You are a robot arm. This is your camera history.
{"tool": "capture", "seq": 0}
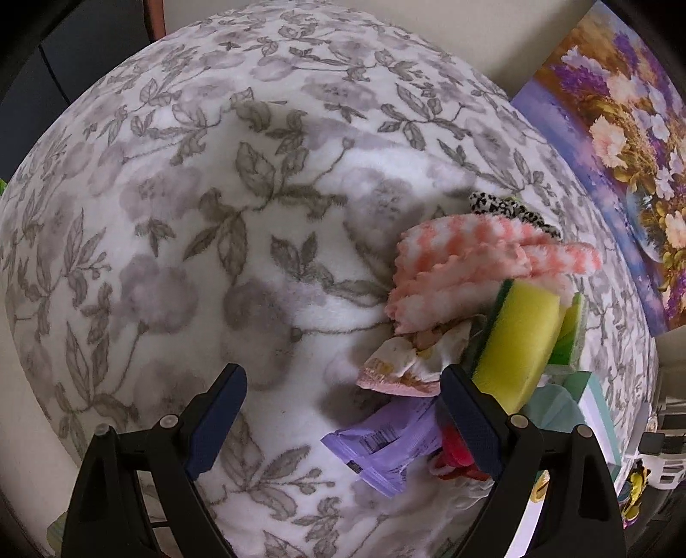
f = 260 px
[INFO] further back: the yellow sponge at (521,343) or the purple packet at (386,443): the purple packet
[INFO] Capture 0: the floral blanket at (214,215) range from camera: 15.1 centimeters
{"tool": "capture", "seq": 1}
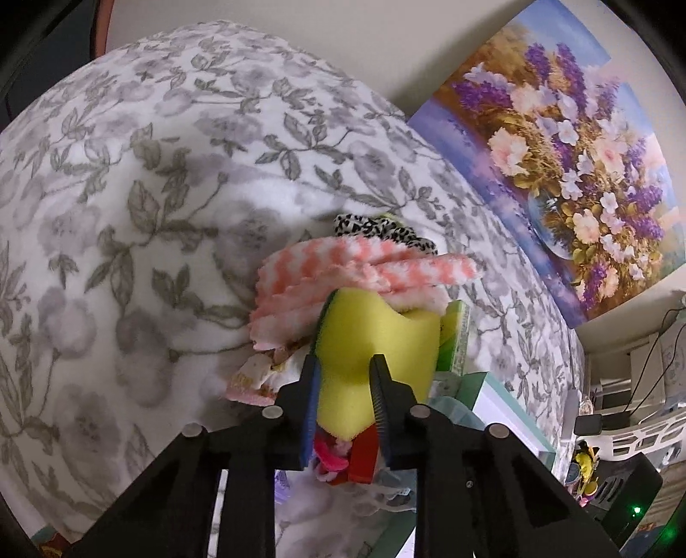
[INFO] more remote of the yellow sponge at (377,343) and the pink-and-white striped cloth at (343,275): the pink-and-white striped cloth
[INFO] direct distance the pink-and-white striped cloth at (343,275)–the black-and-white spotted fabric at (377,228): 8.1 centimeters
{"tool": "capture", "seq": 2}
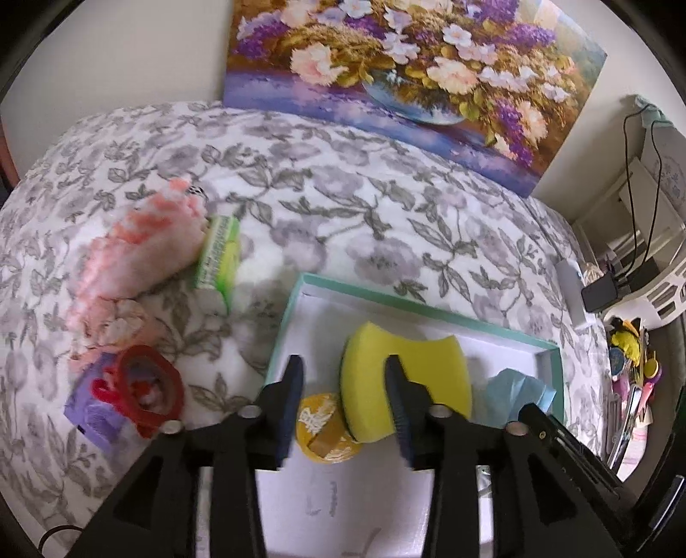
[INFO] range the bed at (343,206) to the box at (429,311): 14.3 centimeters
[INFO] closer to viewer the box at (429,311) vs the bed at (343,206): the box
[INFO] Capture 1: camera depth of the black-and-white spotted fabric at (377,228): 21.5 centimeters
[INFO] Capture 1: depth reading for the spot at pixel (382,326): 12.9 centimeters
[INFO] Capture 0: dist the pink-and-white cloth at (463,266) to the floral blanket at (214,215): 15.5 centimeters
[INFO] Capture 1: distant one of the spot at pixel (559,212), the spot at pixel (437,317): the spot at pixel (559,212)
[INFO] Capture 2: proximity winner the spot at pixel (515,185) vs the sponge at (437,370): the sponge at (437,370)
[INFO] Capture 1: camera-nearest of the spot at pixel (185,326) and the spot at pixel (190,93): the spot at pixel (185,326)
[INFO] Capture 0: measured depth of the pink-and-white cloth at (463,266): 13.4 centimeters
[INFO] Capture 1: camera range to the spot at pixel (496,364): 27.6 centimeters
